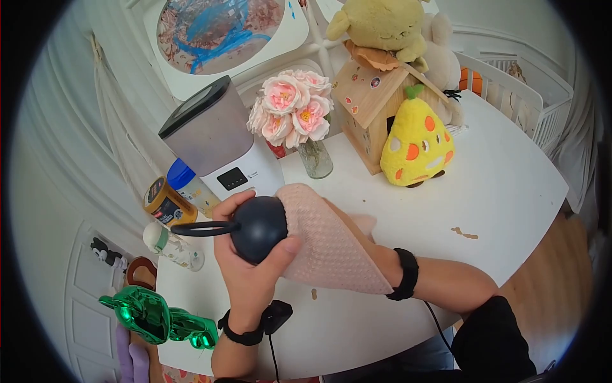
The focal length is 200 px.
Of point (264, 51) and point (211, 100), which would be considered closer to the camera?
point (211, 100)

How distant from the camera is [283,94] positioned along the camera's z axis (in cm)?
33.3

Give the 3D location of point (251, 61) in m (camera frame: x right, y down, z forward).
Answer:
(-0.159, -0.332, 0.427)

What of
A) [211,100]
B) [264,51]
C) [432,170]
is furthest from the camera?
[264,51]

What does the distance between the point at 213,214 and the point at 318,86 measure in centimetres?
27.4

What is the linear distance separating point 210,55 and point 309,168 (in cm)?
44.4

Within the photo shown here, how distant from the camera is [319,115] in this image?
1.175ft

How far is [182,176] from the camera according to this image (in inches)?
16.87

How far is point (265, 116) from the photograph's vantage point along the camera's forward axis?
1.178 feet

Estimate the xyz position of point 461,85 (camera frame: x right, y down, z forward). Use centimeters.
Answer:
(71.5, -48.6, 63.3)

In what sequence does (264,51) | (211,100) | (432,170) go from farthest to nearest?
(264,51)
(432,170)
(211,100)

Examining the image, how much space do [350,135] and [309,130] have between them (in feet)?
0.79

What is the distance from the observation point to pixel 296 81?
0.33 meters

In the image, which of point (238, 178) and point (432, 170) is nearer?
point (432, 170)

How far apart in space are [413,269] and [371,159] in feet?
1.05

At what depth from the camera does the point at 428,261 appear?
201 millimetres

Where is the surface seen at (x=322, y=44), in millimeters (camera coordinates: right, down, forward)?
(34, -434, 481)

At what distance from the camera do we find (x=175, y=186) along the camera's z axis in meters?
0.44

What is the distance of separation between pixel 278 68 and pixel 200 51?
9.83 inches

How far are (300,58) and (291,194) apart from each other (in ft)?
1.64

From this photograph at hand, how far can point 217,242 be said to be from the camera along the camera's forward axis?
185 mm

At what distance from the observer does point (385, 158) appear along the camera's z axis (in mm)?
395
